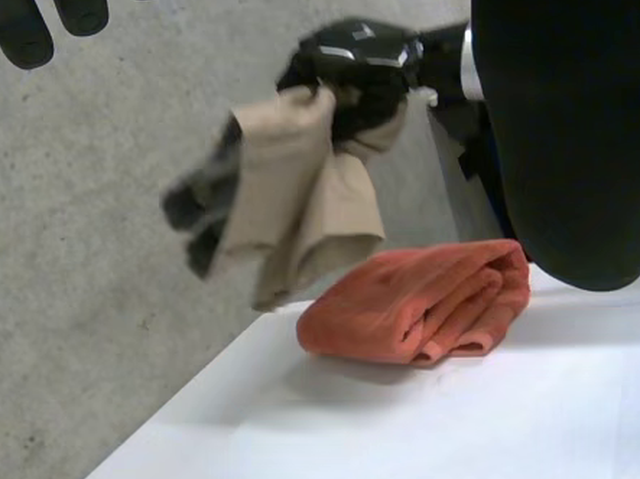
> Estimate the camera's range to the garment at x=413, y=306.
554 millimeters
